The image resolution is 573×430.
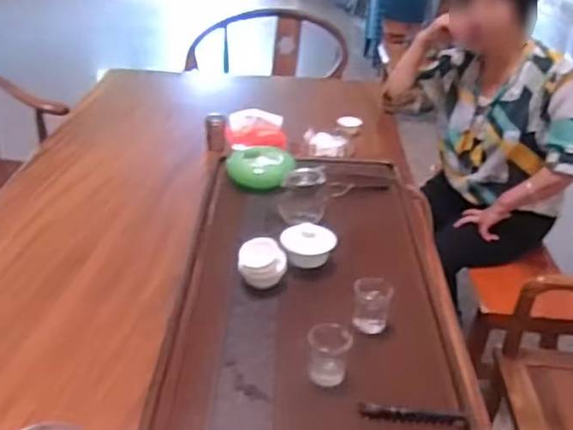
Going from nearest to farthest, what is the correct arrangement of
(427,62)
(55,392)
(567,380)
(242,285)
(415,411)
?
(415,411), (55,392), (242,285), (567,380), (427,62)

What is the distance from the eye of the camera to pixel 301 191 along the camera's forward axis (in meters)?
1.18

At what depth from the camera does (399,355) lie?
0.90 m

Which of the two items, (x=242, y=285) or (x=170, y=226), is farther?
(x=170, y=226)

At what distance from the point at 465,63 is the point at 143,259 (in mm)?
1091

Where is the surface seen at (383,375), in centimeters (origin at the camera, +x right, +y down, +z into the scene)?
(13.2, 21.8, 86.8)

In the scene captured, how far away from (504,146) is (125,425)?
1.22 meters

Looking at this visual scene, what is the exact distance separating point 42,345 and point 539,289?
955 millimetres

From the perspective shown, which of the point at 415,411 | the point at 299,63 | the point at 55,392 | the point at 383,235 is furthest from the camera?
the point at 299,63

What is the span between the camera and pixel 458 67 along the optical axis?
1.76 m

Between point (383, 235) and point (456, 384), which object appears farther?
point (383, 235)

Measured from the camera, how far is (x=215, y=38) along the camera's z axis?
2.48 metres

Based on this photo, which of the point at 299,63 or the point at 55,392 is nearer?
the point at 55,392

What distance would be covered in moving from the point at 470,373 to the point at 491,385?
584 millimetres

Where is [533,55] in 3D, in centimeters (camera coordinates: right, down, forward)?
(62.3, -40.3, 161.0)

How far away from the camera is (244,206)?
124.7 cm

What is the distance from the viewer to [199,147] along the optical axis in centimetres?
154.0

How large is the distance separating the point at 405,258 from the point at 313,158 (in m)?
0.43

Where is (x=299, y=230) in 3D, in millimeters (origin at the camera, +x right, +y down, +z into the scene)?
(21, 26, 1060)

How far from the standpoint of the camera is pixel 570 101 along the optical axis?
153.3 cm

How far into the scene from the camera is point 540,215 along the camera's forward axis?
1.79 metres

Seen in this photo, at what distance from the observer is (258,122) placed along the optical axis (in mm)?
1497

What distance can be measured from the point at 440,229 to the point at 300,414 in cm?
120.7
